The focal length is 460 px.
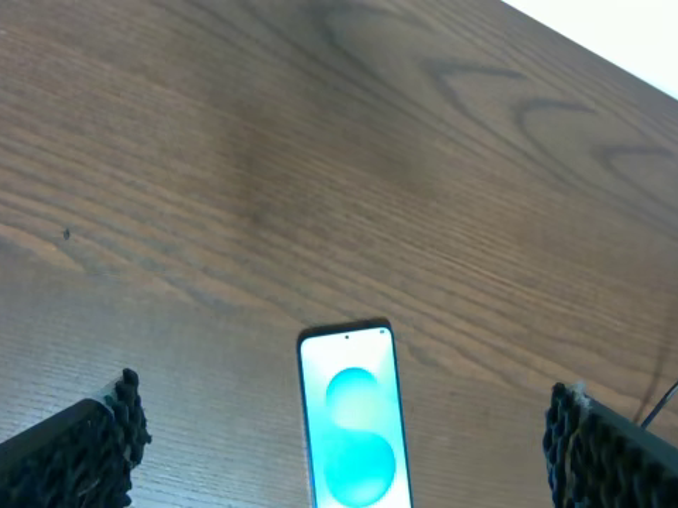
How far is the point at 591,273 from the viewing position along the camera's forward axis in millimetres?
432

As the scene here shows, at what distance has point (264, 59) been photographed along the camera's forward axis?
0.354 metres

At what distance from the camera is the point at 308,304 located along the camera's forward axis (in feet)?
1.129

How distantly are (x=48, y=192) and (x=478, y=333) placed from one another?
1.102 ft

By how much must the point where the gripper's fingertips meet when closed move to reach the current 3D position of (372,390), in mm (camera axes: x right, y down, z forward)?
(24, 68, 248)

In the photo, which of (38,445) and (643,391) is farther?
(643,391)

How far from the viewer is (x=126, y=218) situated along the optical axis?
1.023 feet

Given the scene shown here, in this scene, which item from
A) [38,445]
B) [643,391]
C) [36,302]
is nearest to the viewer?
[38,445]

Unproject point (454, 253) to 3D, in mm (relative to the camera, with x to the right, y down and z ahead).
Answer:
(98, -1, 387)

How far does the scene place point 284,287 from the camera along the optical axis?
34.0cm

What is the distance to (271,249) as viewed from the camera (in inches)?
13.39

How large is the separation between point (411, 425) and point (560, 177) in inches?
10.62

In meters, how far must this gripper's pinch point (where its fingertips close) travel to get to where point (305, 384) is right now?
0.245

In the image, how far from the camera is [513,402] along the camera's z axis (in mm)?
391

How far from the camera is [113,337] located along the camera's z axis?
0.989 feet

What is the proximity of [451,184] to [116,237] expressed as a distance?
264 millimetres

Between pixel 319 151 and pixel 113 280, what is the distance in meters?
0.174

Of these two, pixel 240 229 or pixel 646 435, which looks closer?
pixel 646 435

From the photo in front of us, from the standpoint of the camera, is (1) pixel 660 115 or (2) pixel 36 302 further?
(1) pixel 660 115

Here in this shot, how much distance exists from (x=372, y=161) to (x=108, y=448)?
0.313m

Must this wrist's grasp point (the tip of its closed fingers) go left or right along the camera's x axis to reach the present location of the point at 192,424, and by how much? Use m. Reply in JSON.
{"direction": "left", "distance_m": 0.100}

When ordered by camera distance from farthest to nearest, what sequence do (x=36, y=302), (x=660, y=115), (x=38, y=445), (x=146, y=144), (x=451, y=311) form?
1. (x=660, y=115)
2. (x=451, y=311)
3. (x=146, y=144)
4. (x=36, y=302)
5. (x=38, y=445)

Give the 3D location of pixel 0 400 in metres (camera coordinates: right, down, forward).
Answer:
(-0.204, 0.088, 0.279)

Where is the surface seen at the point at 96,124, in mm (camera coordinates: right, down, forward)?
(-164, -87, 313)

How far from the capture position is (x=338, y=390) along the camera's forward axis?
1.101 ft

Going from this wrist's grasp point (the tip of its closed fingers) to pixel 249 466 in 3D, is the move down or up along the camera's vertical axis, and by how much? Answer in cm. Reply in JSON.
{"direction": "down", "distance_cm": 11.4}

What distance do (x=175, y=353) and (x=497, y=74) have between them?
36.6 cm
